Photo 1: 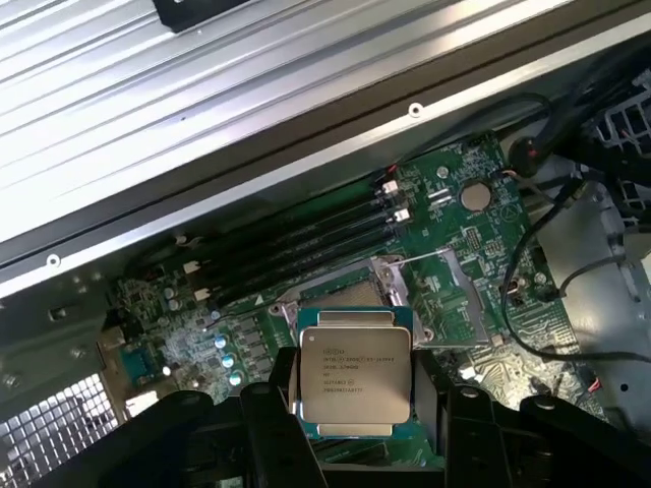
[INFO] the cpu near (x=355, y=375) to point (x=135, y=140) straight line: 10.7 in.
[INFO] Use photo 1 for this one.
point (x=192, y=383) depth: 11.3 in.
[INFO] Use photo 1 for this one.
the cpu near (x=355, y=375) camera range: 5.6 in.
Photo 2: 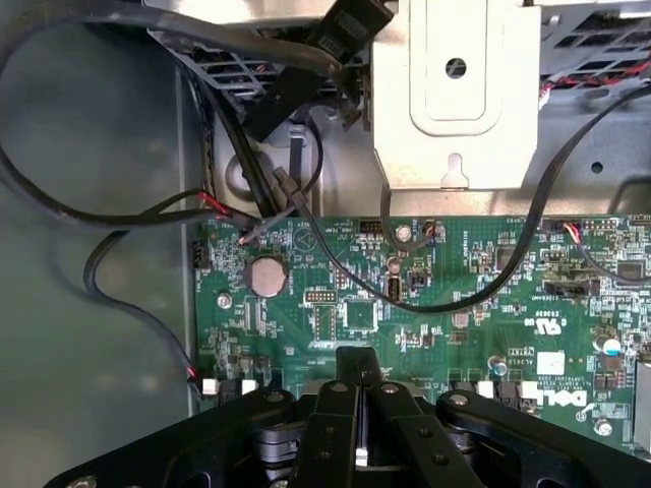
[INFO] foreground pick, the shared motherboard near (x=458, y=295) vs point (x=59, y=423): Point (x=59, y=423).
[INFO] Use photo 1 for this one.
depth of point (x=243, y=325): 11.3 in.
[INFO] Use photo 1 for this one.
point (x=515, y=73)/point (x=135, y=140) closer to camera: Point (x=515, y=73).
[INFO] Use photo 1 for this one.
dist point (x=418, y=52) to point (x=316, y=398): 10.6 in.
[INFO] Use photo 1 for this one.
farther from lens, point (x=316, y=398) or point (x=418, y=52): Point (x=418, y=52).
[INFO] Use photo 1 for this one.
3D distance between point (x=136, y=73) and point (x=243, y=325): 8.6 in.
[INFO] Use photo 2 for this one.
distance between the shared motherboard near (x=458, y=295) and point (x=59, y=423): 6.8 in.
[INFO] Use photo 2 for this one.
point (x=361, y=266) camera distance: 8.2 in.
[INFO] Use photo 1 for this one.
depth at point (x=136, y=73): 12.5 in.
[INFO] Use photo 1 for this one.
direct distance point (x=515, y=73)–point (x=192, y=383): 10.6 in.
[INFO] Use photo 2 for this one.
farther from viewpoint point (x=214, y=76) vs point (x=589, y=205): Point (x=589, y=205).
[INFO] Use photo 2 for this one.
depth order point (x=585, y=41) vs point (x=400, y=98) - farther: Point (x=585, y=41).
